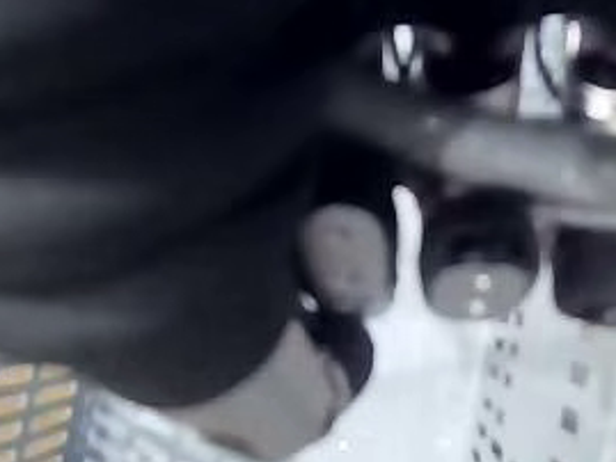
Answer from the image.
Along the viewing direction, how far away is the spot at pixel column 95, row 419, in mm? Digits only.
395

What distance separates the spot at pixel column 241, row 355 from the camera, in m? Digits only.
0.083

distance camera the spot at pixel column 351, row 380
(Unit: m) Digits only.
0.111

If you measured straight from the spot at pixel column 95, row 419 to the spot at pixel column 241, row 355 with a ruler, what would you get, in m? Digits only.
0.345

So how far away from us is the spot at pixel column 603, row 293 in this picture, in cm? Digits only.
10.3

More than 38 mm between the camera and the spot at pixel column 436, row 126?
Yes.

